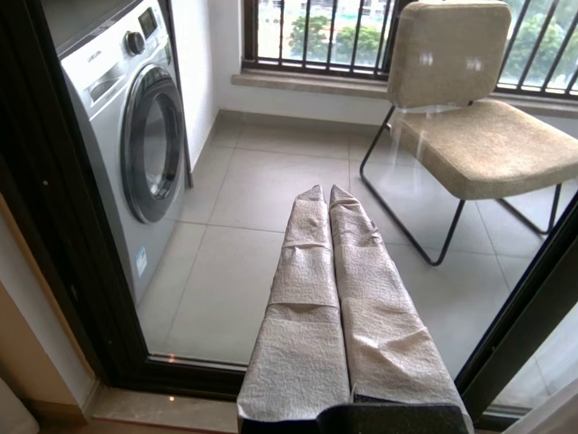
Is the distance from the camera to the spot at (448,77) smaller than the distance from the camera to the spot at (163,304)? (Y/N)
N.
Please report the distance between the lens and the spot at (144,396). Report lengths in feet.
3.8 feet.
What's the depth of the spot at (478,416) in this frame? Report lengths in feet.
3.5 feet.
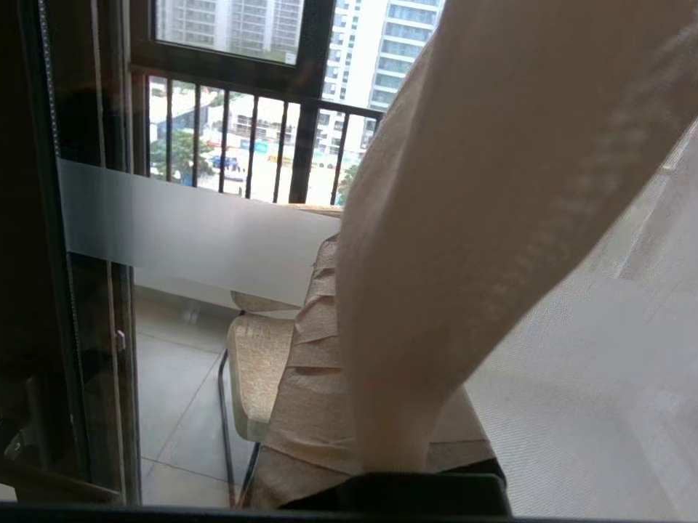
Is the distance from the camera to the spot at (186,494) smaller than the distance from the camera to the spot at (154,375)? (Y/N)
Y.
Please report the distance between the lens and the spot at (209,455). Report lengths in feet.
5.2 feet.
What's the depth of the spot at (166,486) in this frame? Report lengths in feet.
4.8 feet.
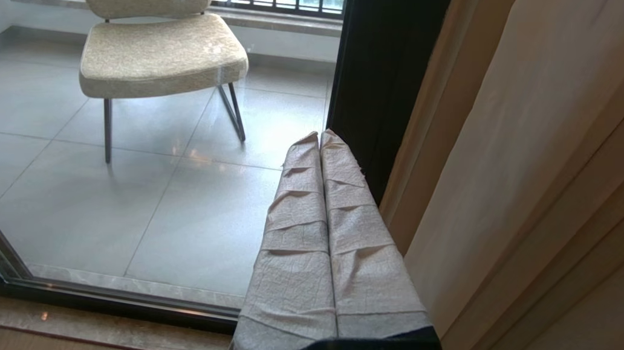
Is the distance from the camera to the spot at (109,334) smaller than the distance from the camera to the spot at (393,178)? (Y/N)
N.
Please report the distance between the lens and the spot at (133,331). Report lengths in feet.
3.6 feet.
What's the depth of the spot at (101,337) in this frame? Report lengths in feet.
3.6 feet.
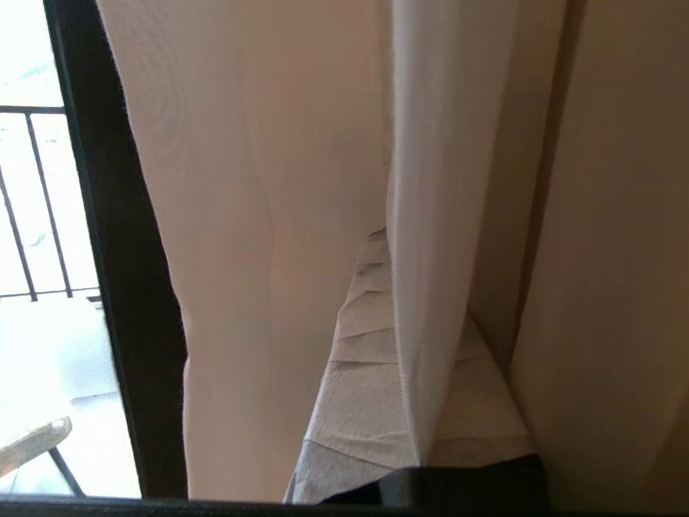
Is the distance from the camera to the spot at (108,192) smaller than the distance from the camera to the spot at (38,401)? (Y/N)
Y.
Please report the distance between the lens and the spot at (90,174). Report lengths in feet.
0.9 feet.
What's the depth of the spot at (21,404) in this frame? Report lengths in feet.
4.3 feet.
